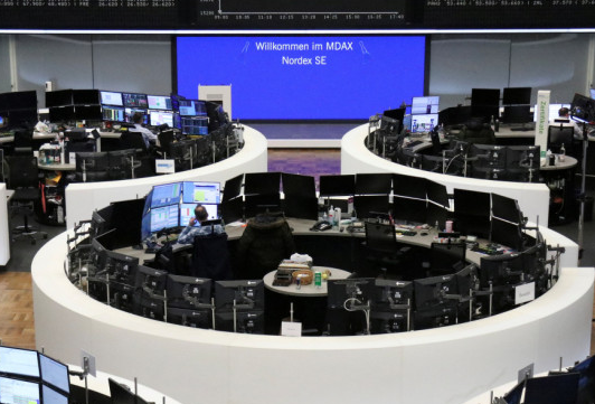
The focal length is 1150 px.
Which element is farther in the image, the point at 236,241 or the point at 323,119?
the point at 323,119

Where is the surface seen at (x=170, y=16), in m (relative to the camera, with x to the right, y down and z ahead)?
(-1.83, -2.67, 16.59)

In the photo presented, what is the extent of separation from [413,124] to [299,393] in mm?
7883

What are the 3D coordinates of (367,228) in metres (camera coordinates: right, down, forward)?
(0.66, 0.25, 10.89)

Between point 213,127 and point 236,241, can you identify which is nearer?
point 236,241

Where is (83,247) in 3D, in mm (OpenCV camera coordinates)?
(-1846, 395, 9943)

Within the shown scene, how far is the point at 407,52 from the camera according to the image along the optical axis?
18.0m

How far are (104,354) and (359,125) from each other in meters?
8.74

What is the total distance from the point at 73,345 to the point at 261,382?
65.0 inches

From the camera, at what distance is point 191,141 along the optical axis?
13.7 m

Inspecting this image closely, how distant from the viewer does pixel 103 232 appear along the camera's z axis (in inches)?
403

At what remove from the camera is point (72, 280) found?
380 inches

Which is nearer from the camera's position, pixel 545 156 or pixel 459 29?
pixel 545 156

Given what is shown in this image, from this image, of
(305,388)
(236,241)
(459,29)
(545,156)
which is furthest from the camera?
(459,29)

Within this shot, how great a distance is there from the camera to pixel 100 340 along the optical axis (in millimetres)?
8603

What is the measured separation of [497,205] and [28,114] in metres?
7.87

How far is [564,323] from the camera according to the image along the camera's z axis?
900 centimetres

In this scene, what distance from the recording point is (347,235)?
11.2m

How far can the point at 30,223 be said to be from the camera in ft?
47.1

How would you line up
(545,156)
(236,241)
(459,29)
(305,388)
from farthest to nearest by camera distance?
(459,29), (545,156), (236,241), (305,388)

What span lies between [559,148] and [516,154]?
2299mm

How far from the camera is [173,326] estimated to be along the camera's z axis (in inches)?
335

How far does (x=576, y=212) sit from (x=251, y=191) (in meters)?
4.99
